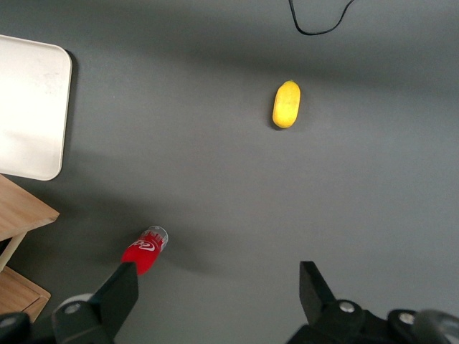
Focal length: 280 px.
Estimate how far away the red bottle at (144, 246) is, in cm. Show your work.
Physical span ~ 4.5 cm
Edge pixels: (137, 241), (156, 256)
Span in pixels = sqrt((156 - 137)**2 + (256 - 241)**2) = 24 px
Distance = focal length * physical span / span in pixels = 280 * 4.5 / 24 = 52.5 cm
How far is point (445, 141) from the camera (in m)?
0.568
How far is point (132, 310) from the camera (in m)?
0.608
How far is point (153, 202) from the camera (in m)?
0.579
